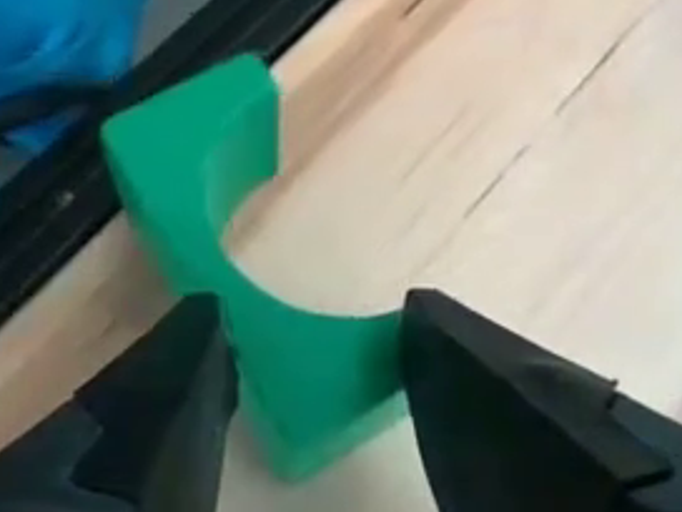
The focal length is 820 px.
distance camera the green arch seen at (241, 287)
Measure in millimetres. 115 millimetres
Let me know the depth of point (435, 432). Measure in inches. 4.0 inches
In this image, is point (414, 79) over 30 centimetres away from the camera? no
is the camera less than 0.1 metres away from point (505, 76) no
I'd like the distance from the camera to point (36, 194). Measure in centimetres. 14.7 centimetres
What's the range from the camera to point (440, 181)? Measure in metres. 0.156 metres
